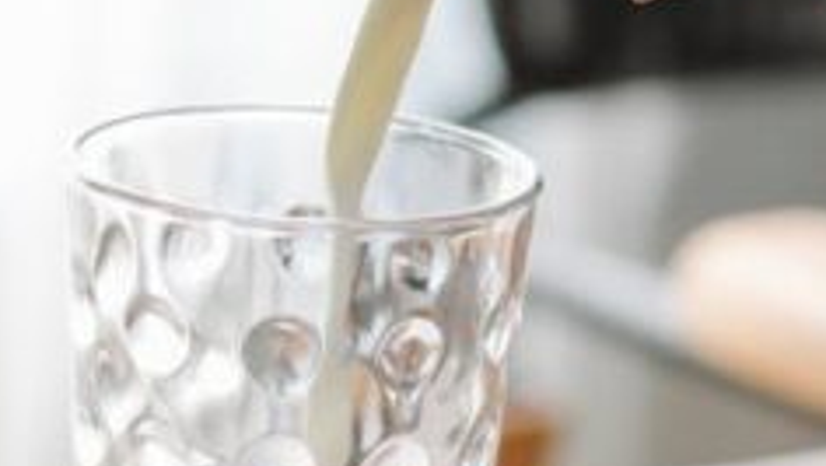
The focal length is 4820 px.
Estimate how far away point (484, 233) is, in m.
0.797
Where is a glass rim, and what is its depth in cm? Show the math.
Pixel: (320, 215)
Endpoints: (71, 159), (540, 187)
Apparent size = sqrt((540 - 71)^2 + (187 - 159)^2) = 470 px
Physical size: about 7.8 cm
Distance = focal length * physical size / apparent size = 4820 * 7.8 / 470 = 80.0 cm
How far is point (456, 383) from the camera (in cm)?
80.5
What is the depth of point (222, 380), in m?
0.787
